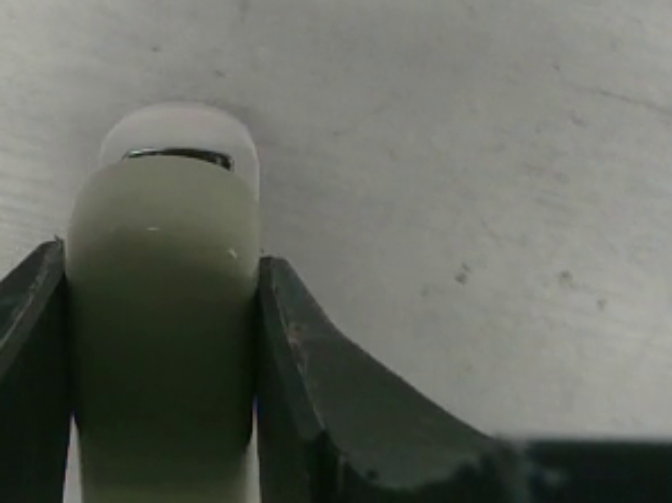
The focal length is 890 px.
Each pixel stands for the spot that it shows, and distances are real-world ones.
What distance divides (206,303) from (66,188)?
0.075 metres

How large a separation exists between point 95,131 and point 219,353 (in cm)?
7.5

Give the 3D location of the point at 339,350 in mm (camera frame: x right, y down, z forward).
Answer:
(0, 11, 102)

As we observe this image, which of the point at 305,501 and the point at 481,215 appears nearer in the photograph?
the point at 305,501

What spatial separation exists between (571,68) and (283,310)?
0.110m

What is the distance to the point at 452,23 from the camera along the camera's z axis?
18.9 cm

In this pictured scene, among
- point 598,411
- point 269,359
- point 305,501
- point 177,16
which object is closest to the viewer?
point 305,501

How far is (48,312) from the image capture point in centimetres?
11.6

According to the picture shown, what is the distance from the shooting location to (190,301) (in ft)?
0.409

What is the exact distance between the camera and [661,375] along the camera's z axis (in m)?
0.226

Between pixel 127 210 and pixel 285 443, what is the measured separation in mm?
42

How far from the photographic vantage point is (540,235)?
20.9 centimetres

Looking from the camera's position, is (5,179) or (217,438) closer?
(217,438)

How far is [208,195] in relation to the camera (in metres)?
0.125

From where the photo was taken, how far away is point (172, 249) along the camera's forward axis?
121 millimetres

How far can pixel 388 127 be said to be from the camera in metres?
0.194

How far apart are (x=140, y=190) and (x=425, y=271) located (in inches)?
3.82

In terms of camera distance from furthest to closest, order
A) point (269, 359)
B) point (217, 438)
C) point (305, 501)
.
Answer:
point (217, 438) → point (269, 359) → point (305, 501)

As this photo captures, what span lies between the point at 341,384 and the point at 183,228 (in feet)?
0.129

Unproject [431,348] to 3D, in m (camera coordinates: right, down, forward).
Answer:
(0.021, 0.022, 0.213)

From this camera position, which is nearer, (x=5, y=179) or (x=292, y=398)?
(x=292, y=398)

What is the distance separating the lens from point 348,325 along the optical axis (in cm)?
20.8

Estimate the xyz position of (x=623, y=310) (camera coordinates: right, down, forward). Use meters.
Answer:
(0.065, 0.013, 0.218)
